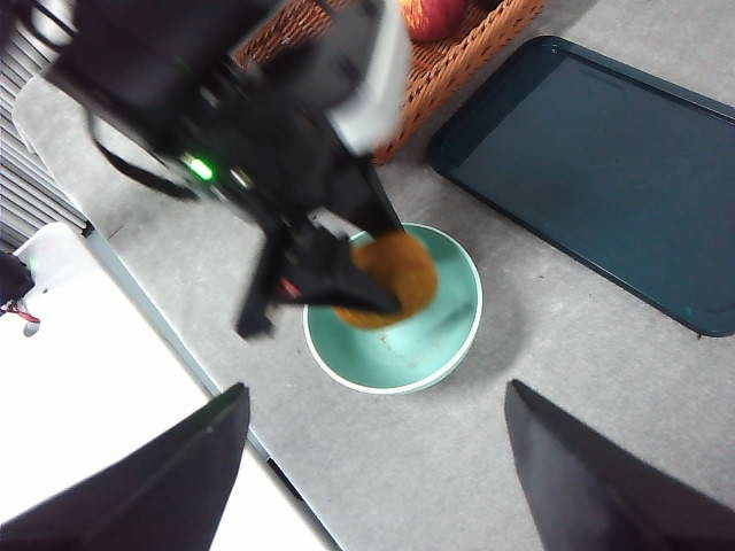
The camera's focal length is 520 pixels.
Hey, is the dark tray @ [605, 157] within 30 inches of your fingertips right now? Write 1 for yes and 0 for no.

1

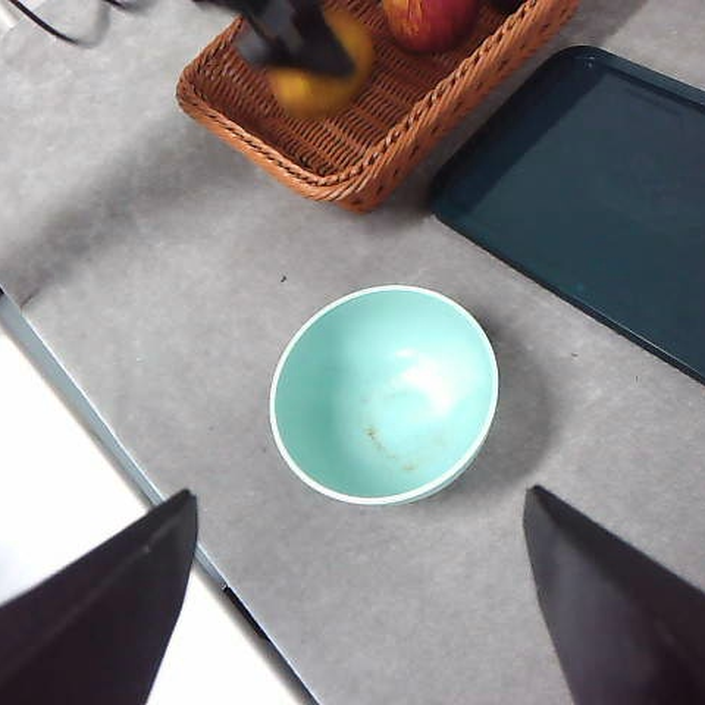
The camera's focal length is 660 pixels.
Hey, is the bowl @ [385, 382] within 20 inches of your fingertips right now? Write 1 for yes and 0 for no.

1

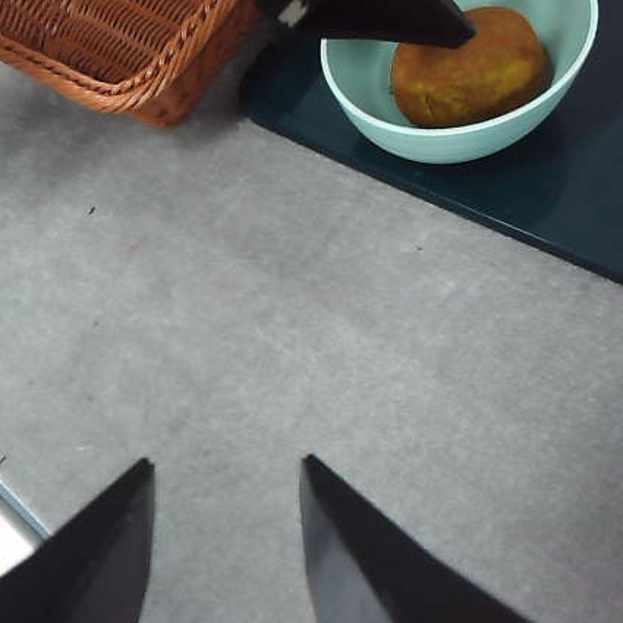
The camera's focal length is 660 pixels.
Hey, is the brown wicker basket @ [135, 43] within 20 inches of your fingertips right now? Write 1 for yes and 0 for no.

1

